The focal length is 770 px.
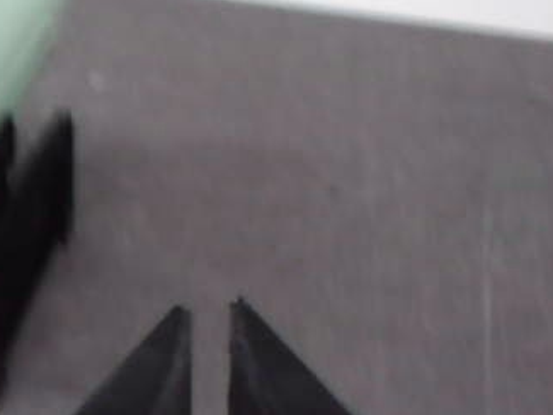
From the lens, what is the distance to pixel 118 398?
0.306 feet

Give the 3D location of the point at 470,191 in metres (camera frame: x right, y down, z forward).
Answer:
(0.127, -0.011, 0.520)

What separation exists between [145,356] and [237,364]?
0.49 inches

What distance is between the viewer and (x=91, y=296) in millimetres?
386

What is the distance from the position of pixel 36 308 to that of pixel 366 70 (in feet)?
1.207

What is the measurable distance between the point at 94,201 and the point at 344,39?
32.7 centimetres

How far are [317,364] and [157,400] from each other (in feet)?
0.958

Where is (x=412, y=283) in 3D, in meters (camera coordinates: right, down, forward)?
(0.074, 0.041, 0.437)

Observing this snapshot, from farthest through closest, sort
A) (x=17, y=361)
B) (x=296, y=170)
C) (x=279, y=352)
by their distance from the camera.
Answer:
(x=296, y=170) → (x=17, y=361) → (x=279, y=352)

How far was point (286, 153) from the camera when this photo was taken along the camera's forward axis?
523 mm

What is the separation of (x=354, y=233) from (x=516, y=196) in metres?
0.128

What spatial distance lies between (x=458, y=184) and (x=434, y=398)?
19.0 cm

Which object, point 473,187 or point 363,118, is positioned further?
point 363,118

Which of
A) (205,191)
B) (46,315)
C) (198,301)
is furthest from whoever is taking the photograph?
(205,191)

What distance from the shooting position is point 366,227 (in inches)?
18.56

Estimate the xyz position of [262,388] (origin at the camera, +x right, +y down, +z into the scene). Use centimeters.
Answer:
(-0.2, 2.2, 9.7)

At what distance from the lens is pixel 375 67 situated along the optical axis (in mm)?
649

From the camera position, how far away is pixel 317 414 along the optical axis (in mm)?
92

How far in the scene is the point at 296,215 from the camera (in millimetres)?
470

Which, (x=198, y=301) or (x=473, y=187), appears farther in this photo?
(x=473, y=187)

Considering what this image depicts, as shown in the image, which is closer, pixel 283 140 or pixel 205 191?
pixel 205 191

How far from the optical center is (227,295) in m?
0.405

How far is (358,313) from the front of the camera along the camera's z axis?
41.1 centimetres
